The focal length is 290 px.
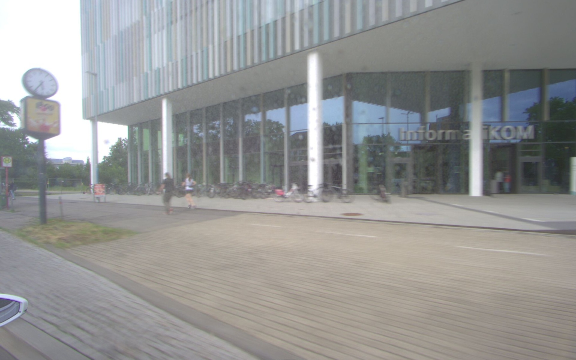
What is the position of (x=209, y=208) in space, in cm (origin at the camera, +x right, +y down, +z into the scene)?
(-390, 107, 1454)

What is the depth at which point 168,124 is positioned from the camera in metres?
24.7

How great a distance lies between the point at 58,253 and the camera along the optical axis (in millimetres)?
6457

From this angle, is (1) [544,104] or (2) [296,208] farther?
(1) [544,104]

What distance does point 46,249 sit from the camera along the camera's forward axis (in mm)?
6934

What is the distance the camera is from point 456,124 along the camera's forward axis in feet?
66.5

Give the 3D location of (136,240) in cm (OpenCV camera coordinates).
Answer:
(-379, 133, 737)

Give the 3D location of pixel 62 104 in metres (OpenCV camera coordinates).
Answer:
(-8.28, -2.86, 10.79)

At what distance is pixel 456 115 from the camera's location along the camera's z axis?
20.3 meters

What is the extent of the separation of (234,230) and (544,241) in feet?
23.7

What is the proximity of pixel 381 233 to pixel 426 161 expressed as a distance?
36209 mm

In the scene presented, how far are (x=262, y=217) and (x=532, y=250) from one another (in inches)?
292

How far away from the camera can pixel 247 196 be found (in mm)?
19059

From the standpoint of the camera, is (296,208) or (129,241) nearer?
(129,241)

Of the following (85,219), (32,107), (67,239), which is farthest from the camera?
(85,219)

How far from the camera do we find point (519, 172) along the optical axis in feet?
63.0

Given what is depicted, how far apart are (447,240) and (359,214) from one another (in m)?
4.47

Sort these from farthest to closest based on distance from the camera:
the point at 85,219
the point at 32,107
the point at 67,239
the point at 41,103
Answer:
the point at 85,219 > the point at 41,103 > the point at 32,107 > the point at 67,239

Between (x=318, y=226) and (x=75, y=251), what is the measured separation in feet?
19.3

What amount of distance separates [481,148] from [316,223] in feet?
46.7

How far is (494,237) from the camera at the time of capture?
21.8ft

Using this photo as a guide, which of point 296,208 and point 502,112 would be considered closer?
point 296,208

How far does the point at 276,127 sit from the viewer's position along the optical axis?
6237 cm
